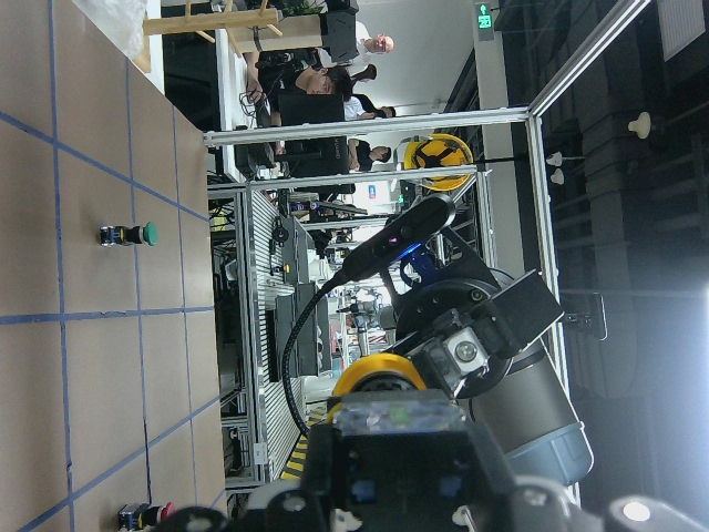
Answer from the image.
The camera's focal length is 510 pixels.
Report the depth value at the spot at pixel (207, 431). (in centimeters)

about 127.2cm

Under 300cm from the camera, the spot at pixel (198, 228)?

yes

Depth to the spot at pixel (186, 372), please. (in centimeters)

about 115.9cm

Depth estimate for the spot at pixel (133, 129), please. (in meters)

about 0.970m

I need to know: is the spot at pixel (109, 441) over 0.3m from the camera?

yes

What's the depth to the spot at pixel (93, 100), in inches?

about 32.5in

